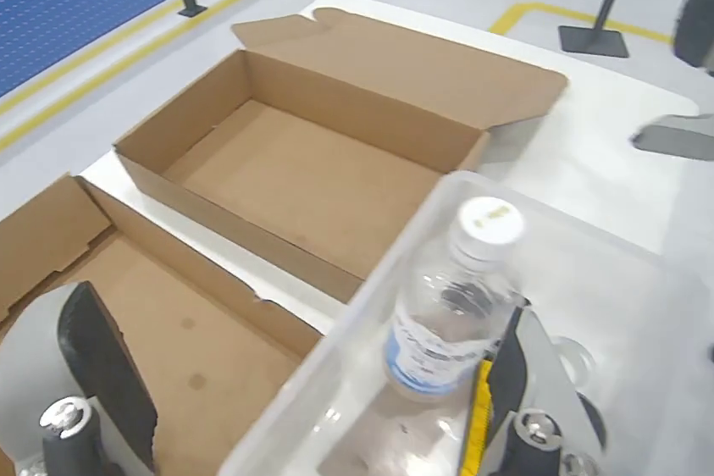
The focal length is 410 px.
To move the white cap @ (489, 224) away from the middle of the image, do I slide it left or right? right
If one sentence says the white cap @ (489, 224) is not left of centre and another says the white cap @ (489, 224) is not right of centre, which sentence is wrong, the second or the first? the second
